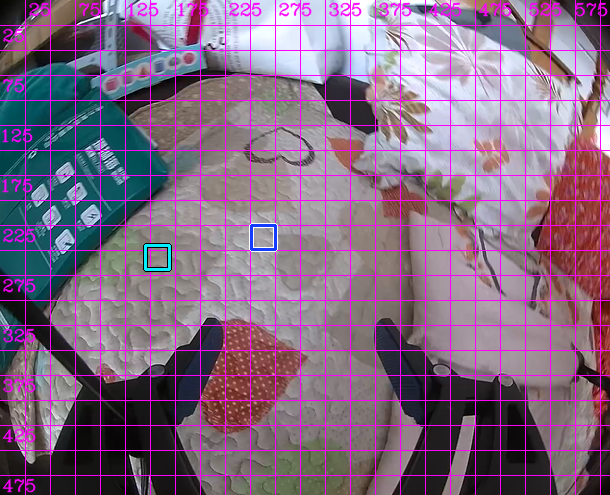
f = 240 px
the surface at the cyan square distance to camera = 0.20 m
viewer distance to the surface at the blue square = 0.24 m
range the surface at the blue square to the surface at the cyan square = 0.11 m
